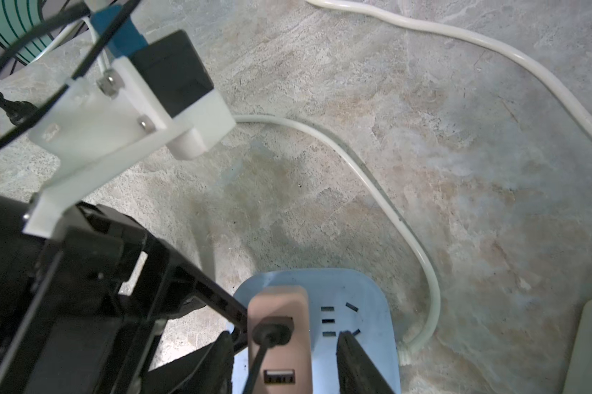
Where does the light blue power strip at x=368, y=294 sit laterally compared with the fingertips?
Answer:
right: 5.0 cm
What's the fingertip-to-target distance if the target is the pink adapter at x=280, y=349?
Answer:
0.2 cm
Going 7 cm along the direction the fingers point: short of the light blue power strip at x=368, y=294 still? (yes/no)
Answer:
no
